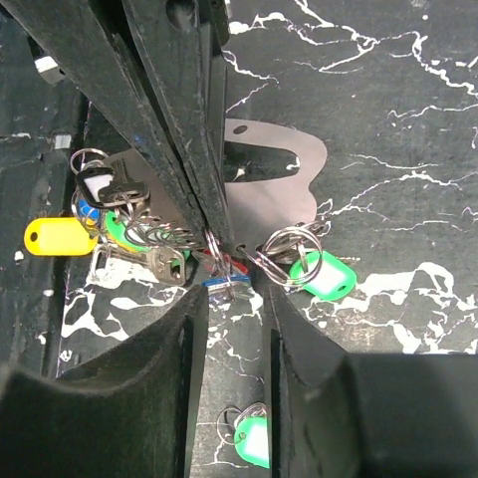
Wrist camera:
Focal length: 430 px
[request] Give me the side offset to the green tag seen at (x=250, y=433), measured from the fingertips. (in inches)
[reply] right 0.2 inches
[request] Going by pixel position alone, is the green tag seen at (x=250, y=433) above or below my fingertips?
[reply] below
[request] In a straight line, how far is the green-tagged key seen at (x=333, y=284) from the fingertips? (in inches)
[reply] 3.1 inches
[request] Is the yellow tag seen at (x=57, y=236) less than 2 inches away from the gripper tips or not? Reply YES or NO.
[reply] NO
